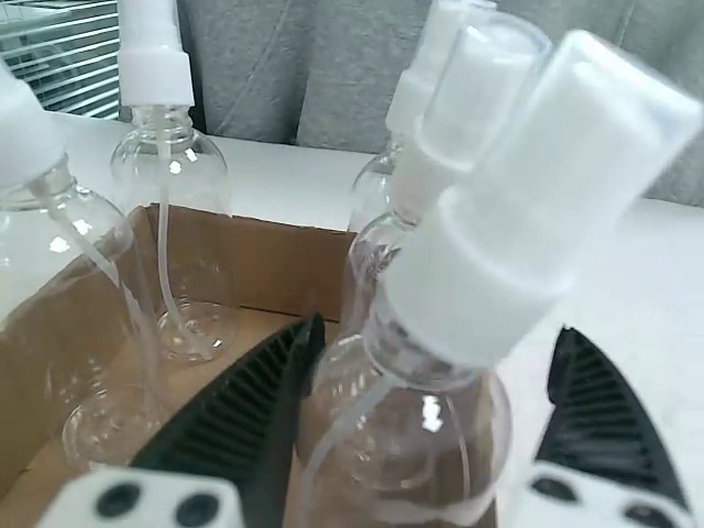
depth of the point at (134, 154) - 0.20m
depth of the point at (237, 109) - 0.45m
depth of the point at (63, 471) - 0.19m
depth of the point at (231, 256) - 0.26m
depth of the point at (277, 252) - 0.25m
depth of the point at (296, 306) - 0.27m
